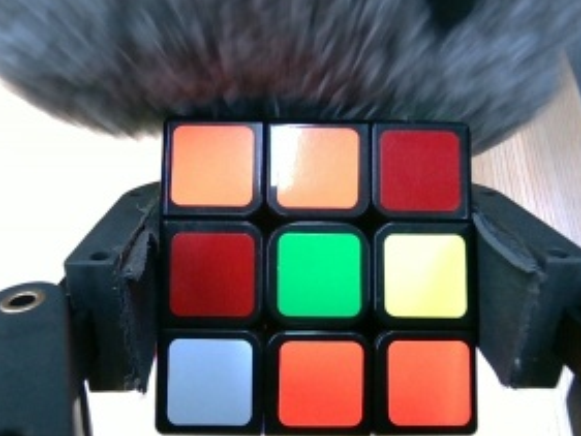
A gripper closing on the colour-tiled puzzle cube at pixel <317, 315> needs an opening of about 6 centimeters.
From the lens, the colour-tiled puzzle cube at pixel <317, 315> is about 9 centimeters away.
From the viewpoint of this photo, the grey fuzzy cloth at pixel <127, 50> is 9 centimeters away.
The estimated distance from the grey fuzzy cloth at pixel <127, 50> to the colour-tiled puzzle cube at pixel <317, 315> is 7 centimeters.
